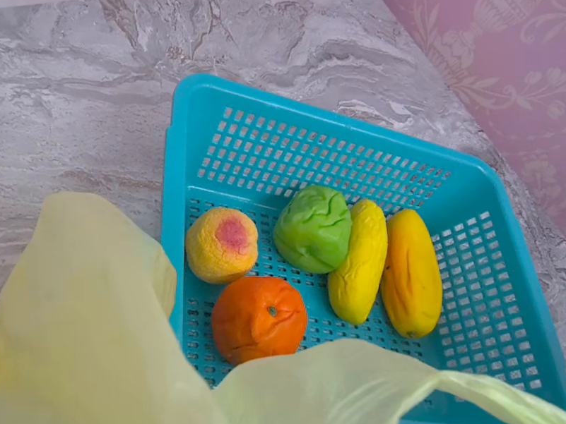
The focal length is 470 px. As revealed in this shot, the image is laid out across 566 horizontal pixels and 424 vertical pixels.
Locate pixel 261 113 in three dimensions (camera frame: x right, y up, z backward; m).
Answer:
(-0.022, 0.080, -0.429)

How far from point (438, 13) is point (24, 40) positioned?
65.7 cm

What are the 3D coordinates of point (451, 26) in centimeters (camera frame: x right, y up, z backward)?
(26.1, 27.7, -84.6)

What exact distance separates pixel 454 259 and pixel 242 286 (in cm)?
26.7

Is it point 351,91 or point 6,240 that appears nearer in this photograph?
point 6,240

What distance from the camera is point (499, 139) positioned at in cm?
84.3

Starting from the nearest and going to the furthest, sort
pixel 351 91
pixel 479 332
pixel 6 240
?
pixel 6 240, pixel 479 332, pixel 351 91

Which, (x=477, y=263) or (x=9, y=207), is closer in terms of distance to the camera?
(x=9, y=207)

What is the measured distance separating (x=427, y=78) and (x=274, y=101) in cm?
42.9

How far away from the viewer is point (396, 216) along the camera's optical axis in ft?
1.76

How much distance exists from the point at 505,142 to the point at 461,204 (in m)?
0.35

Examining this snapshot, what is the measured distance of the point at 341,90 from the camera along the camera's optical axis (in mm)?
668

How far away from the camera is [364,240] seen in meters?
0.48

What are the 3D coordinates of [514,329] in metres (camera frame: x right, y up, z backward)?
(0.208, -0.103, -0.475)

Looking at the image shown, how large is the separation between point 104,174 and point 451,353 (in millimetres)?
383

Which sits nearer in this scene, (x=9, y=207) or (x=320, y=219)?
(x=9, y=207)

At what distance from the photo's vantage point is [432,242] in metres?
0.56

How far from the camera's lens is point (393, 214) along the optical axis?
0.56m

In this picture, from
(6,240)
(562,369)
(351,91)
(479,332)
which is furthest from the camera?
(351,91)

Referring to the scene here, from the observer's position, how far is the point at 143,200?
17.17 inches

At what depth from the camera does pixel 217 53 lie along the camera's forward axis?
1.915ft

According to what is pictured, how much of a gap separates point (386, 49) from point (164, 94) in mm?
397

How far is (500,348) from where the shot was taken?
0.48m
